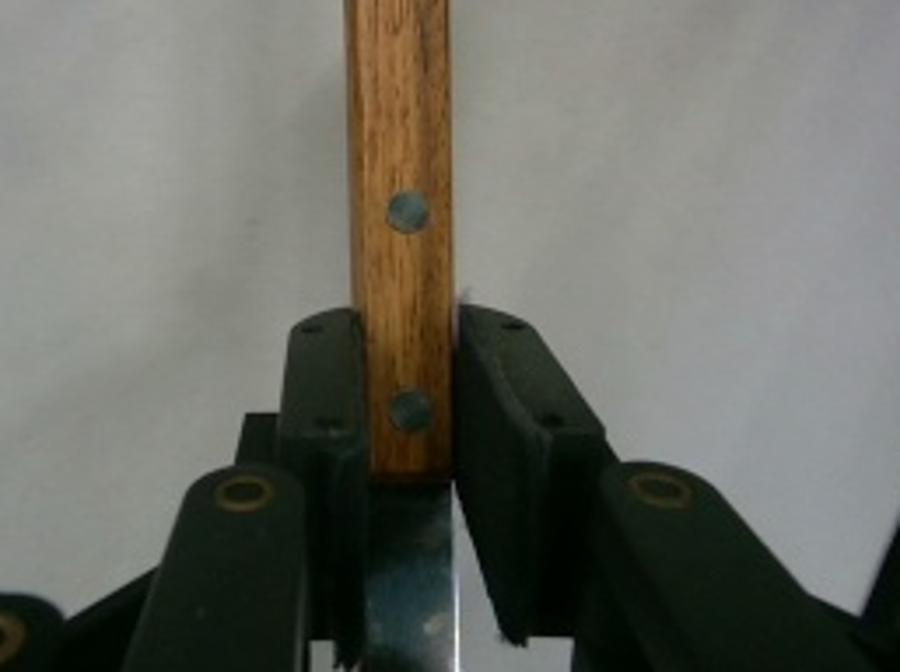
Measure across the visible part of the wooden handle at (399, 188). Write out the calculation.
Real size: about 1.1 cm
Endpoints: (352, 189), (450, 187)
Size in the image = sqrt((450 - 352)^2 + (189 - 187)^2) = 98 px
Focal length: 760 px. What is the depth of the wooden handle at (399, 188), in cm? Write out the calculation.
Depth = focal length * real size / size in the image = 760 * 1.1 / 98 = 8.5 cm
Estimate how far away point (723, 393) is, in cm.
15.4
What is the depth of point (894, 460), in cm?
15.9
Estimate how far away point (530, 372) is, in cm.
8.2
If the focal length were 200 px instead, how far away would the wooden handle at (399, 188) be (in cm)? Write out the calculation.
Depth = focal length * real size / size in the image = 200 * 1.1 / 98 = 2.2 cm
